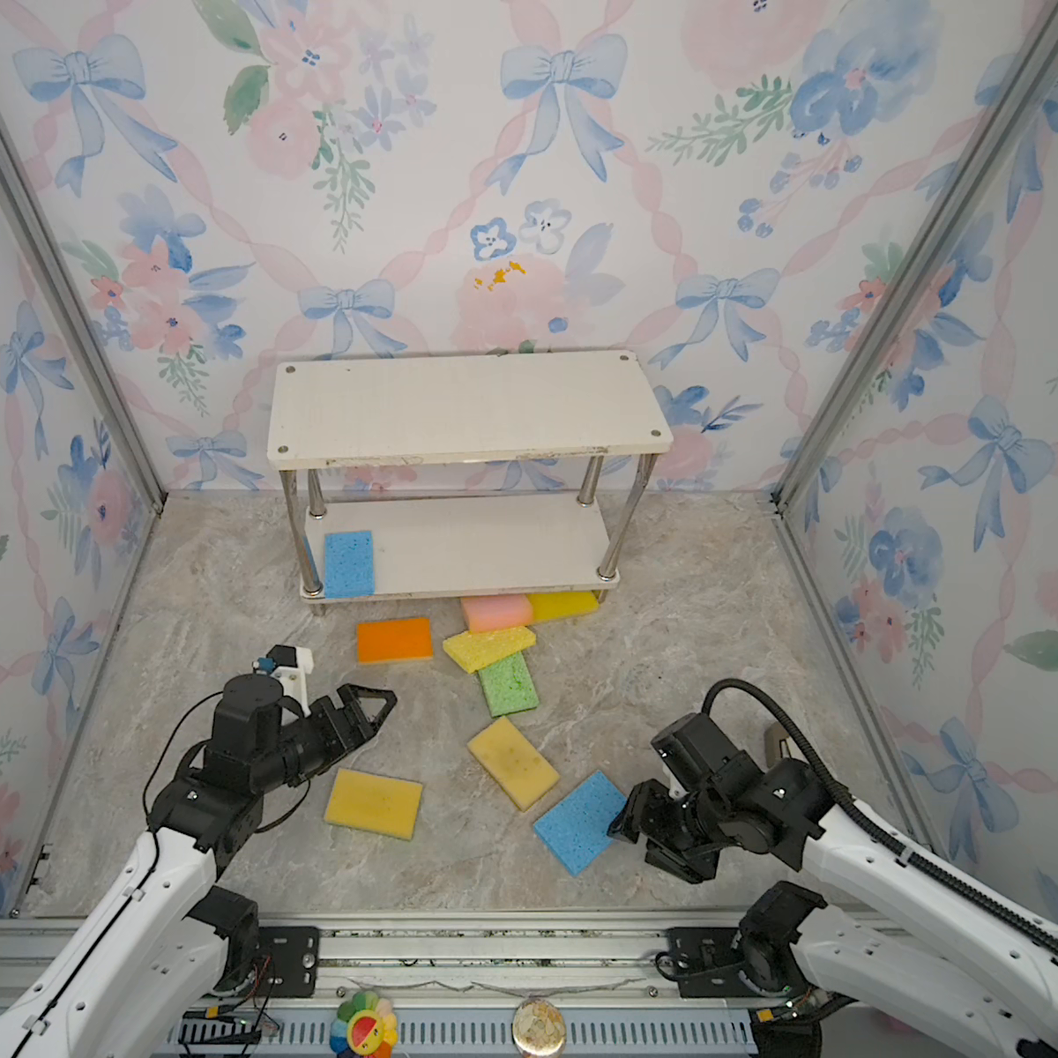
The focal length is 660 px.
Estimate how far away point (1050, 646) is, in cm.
72.6
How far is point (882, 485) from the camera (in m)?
1.022
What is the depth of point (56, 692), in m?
0.956
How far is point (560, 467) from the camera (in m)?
1.230
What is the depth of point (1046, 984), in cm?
42.7
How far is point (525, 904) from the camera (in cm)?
79.9
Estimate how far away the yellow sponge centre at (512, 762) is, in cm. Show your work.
Edges: (479, 729), (545, 795)
Real size ≈ 12.1 cm
Size in pixels = √((545 - 479)² + (795 - 729)²) = 93 px
Distance = focal length × real size / size in pixels = 660 × 12.1 / 93 = 85.9 cm
